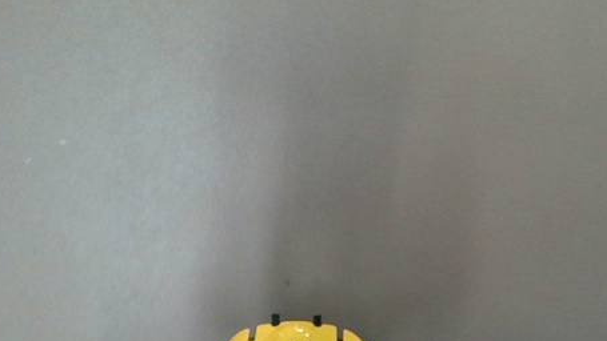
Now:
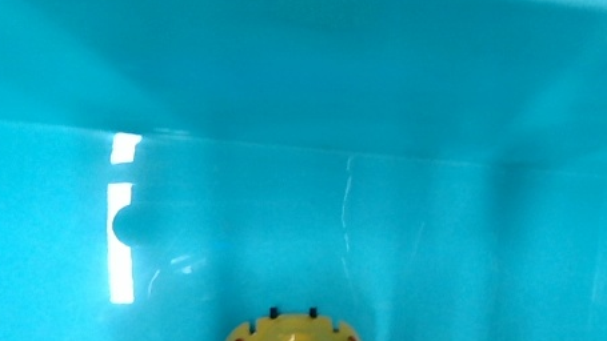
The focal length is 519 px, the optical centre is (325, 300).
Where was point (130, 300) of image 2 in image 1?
out of view
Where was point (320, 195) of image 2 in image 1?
out of view
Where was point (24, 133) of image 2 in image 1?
out of view
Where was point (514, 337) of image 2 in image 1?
out of view
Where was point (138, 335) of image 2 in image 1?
out of view
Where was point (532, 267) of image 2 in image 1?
out of view
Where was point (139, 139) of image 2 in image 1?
out of view
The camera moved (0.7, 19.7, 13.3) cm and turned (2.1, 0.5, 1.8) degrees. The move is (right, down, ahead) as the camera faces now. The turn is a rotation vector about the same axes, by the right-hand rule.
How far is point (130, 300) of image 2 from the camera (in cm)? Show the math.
Same point in image 1: out of view, so can't triangulate
Depth by eye ≈ 15.2 cm
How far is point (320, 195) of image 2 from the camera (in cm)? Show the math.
Same point in image 1: out of view, so can't triangulate
Depth by eye ≈ 15.4 cm
